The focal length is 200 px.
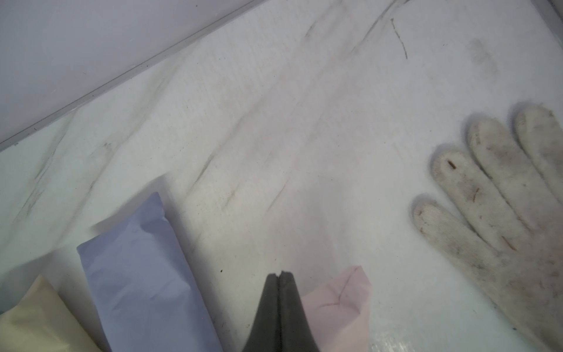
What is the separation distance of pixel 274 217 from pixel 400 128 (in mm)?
131

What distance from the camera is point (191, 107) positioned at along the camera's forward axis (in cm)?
19.4

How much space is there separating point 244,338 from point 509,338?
20.2 centimetres

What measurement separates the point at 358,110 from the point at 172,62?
0.617ft

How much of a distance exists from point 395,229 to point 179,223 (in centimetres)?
19.0

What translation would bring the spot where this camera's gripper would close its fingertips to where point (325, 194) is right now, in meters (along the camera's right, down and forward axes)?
(0.041, -0.034, 0.077)

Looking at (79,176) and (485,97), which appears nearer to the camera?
(485,97)

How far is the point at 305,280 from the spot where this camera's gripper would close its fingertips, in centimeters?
8.3

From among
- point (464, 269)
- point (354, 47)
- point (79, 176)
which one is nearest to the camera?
point (464, 269)

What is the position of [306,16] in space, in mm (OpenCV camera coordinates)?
(27, -139, 188)

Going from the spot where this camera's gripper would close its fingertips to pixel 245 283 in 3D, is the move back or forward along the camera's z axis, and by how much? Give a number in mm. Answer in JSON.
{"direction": "forward", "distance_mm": 78}

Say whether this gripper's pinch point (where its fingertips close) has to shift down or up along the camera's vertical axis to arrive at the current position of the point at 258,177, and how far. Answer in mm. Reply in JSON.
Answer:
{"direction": "up", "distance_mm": 47}

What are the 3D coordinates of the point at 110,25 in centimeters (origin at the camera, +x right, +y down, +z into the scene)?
(-15.8, -13.0, 18.6)

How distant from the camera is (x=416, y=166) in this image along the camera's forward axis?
16.4 centimetres

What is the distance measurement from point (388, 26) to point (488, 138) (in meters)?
0.120

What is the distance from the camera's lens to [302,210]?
0.173m

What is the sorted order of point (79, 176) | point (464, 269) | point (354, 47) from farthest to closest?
point (79, 176) > point (354, 47) > point (464, 269)

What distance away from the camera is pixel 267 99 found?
0.608 feet

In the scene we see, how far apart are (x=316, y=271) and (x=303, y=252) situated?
18 millimetres

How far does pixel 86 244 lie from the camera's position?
17.0 centimetres

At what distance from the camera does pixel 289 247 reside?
6.75 inches

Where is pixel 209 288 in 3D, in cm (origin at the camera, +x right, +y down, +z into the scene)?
(-6.1, 9.6, 17.7)

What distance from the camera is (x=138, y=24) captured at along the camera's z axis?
0.640 ft

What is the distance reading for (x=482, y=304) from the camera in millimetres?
150

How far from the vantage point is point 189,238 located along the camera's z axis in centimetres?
18.3

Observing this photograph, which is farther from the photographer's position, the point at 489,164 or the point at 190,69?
the point at 190,69
